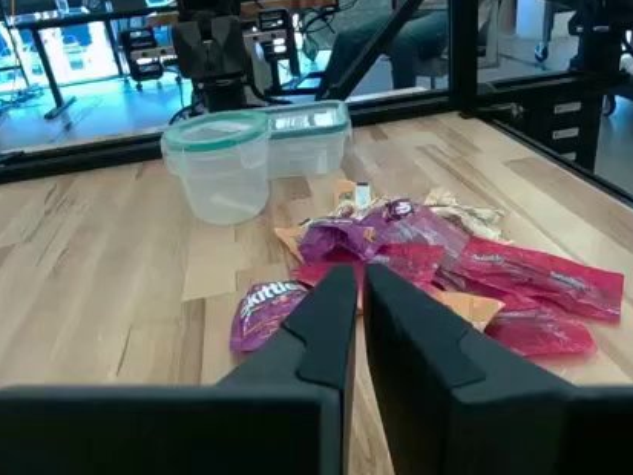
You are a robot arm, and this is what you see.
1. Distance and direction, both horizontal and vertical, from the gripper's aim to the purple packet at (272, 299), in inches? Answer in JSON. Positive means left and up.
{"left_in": 1.6, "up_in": -4.6}
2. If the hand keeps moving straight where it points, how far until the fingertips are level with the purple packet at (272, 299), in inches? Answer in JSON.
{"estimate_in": 7.5}
